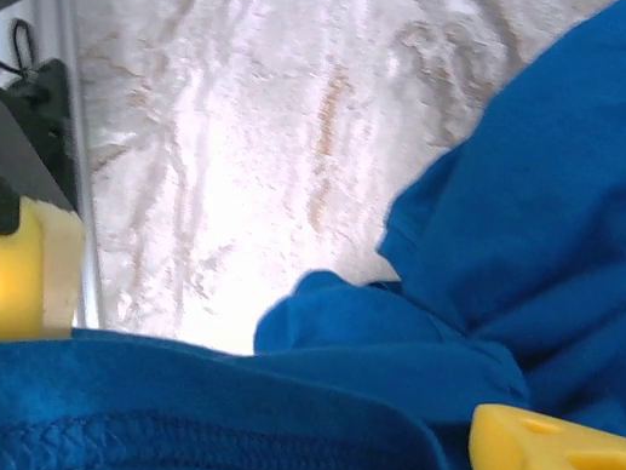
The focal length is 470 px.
- The t-shirt at 564,228 closer than 30 cm to the lens?
- Yes
- In this picture, how far from the camera is the spot at pixel 291,11 in centimeters? Use a full sentence.
- Relative to the camera, the spot at pixel 291,11 sits at a depth of 37.6 cm.
- Can you estimate how far the spot at pixel 68,112 is from the tabletop at 262,143 in centimeters? Use a full sentence.
- The real-world distance between the tabletop at 262,143 and the spot at pixel 68,112 is approximately 20.5 cm.
